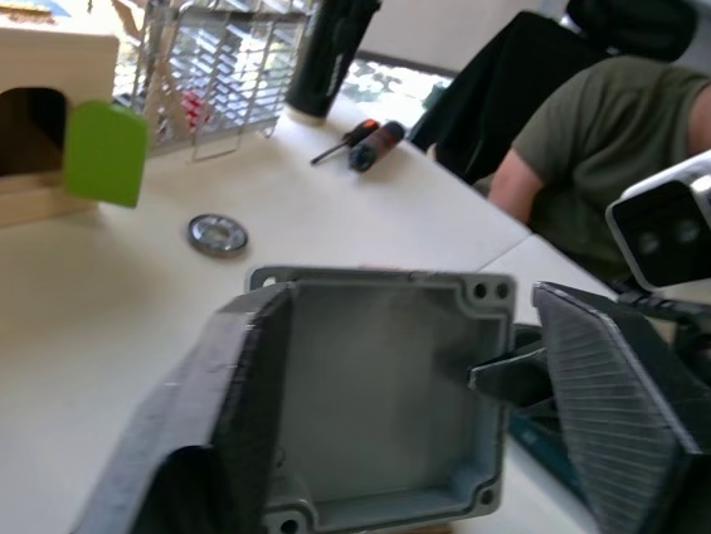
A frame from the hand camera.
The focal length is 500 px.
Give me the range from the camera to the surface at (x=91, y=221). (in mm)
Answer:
349 millimetres
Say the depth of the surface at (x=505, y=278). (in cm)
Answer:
15.2 centimetres
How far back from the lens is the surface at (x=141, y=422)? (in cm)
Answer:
6.2 centimetres
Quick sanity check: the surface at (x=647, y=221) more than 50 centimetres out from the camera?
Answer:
No
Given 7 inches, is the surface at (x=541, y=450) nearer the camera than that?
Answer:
No
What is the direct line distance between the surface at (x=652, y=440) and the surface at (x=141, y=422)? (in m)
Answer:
0.064 metres
